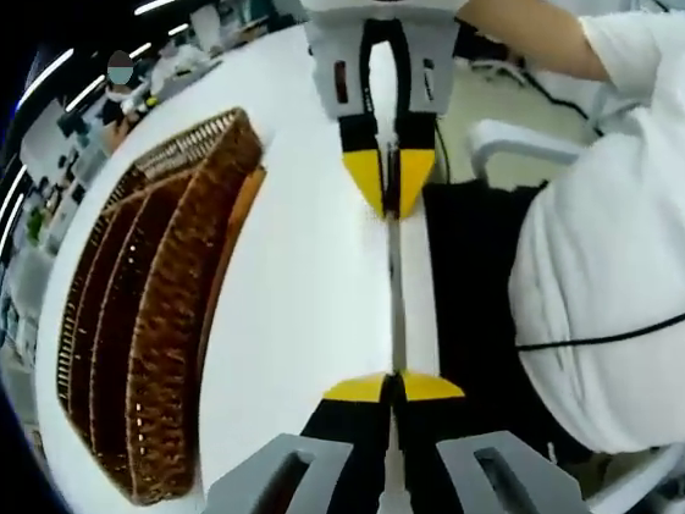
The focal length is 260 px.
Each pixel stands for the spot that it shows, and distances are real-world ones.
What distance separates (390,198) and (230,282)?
0.124 m

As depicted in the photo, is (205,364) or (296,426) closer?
(296,426)

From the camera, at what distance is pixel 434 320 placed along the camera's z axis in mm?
126

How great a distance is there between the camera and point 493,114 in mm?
1295

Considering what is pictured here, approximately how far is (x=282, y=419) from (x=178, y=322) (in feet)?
0.298

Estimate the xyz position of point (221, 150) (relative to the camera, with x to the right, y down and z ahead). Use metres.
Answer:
(-0.105, -0.089, 0.189)

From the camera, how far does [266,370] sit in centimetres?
13.3

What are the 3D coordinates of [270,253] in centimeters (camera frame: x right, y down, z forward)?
(-5.0, -0.3, 17.4)

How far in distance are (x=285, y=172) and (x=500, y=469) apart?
0.780 feet

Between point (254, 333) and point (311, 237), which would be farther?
point (311, 237)

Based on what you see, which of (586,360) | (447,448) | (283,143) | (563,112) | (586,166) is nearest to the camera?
(447,448)

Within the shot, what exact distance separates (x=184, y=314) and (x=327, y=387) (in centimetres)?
10.7

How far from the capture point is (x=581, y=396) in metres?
0.111

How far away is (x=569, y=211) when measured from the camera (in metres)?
0.149

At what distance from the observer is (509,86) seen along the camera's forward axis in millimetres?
1510

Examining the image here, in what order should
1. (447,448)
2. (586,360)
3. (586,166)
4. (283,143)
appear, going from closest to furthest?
1. (447,448)
2. (586,360)
3. (586,166)
4. (283,143)

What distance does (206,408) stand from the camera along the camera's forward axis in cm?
12.8

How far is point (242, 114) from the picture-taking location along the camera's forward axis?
8.39 inches

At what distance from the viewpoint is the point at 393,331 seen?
12.8 centimetres

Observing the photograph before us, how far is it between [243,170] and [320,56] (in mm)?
133

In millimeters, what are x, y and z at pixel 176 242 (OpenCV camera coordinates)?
(-112, -10, 147)

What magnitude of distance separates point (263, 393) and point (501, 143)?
413 mm

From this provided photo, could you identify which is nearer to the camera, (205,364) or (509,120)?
(205,364)
